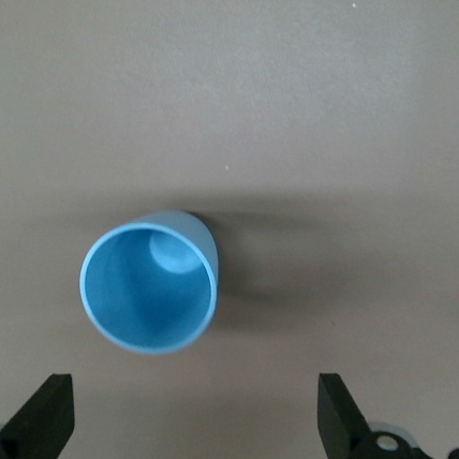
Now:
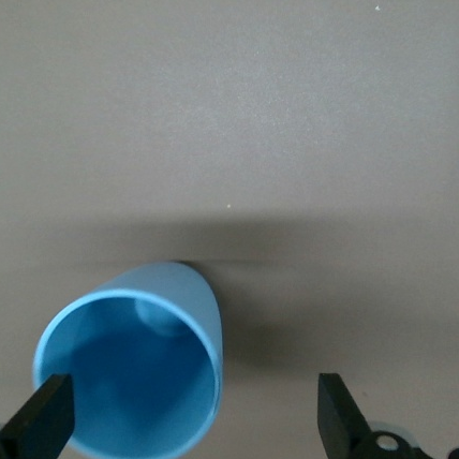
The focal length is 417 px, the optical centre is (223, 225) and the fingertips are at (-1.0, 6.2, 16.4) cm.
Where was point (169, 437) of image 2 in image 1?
[174, 334]
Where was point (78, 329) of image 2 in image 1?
[109, 259]
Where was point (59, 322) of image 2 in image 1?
[95, 251]
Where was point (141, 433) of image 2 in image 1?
[152, 332]
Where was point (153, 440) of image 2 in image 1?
[162, 336]
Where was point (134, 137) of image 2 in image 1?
[150, 109]
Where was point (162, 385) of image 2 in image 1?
[169, 304]
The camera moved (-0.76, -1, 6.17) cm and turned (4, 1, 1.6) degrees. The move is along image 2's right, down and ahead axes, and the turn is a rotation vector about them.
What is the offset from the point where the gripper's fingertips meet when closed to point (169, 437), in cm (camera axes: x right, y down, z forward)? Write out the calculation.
Match in image 1: (174, 334)
Lens distortion: small
Corrected for the turn = (174, 334) rotated by (-4, -1, -1.6) degrees = (169, 367)
Shift in y = 367 - 437 = -70 px
Pixels from centre = 367 - 225 = 142 px
Depth = (focal length * move down - pixels from centre * move ahead) / shift = (417 * (-1) - 142 * 6.17) / (-70) = (-417 - 876.14) / (-70) = -1293.14 / (-70) = 18.5 cm
Right of the camera = (x - centre x) * depth / focal length = (169 - 223) * 18.5 / 417 = -2.4 cm
Down from the camera = (y - centre y) * depth / focal length = (437 - 225) * 18.5 / 417 = 9.4 cm
Offset = (right, down, depth) - fingertips = (-2.4, 9.4, 18.5) - (-1.0, 6.2, 16.4) = (-1.4, 3.2, 2.1) cm
If I closed now, would that point be between the fingertips? no
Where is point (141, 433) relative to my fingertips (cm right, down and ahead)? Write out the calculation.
Match in image 1: (152, 332)
Lens distortion: small
Corrected for the turn = (152, 332) rotated by (-4, -1, -1.6) degrees = (146, 366)
Shift in y = 366 - 433 = -67 px
Pixels from centre = 366 - 225 = 141 px
Depth = (focal length * move down - pixels from centre * move ahead) / shift = (417 * (-1) - 141 * 6.17) / (-67) = (-417 - 869.97) / (-67) = -1286.97 / (-67) = 19.2 cm
Right of the camera = (x - centre x) * depth / focal length = (141 - 223) * 19.2 / 417 = -3.8 cm
Down from the camera = (y - centre y) * depth / focal length = (433 - 225) * 19.2 / 417 = 9.6 cm
Offset = (right, down, depth) - fingertips = (-3.8, 9.6, 19.2) - (-1.0, 6.2, 16.4) = (-2.8, 3.4, 2.8) cm
If I closed now, would that point be between the fingertips? no
